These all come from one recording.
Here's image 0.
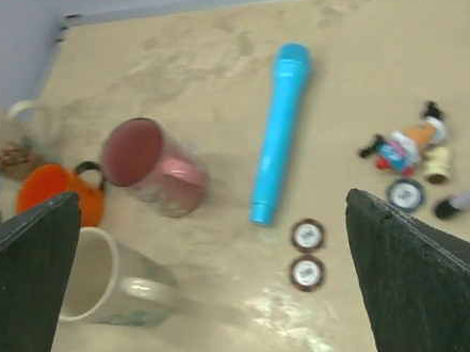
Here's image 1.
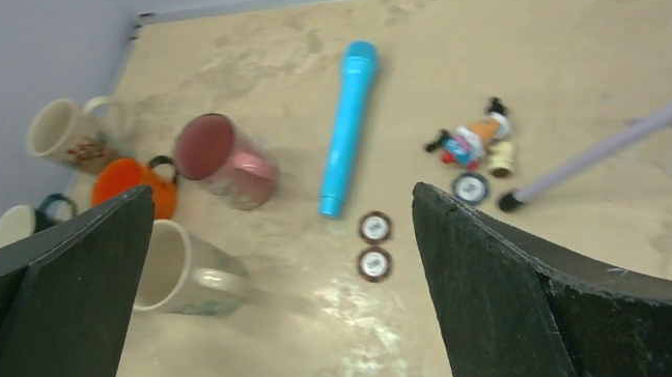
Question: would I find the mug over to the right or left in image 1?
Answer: Left.

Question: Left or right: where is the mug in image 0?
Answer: Left.

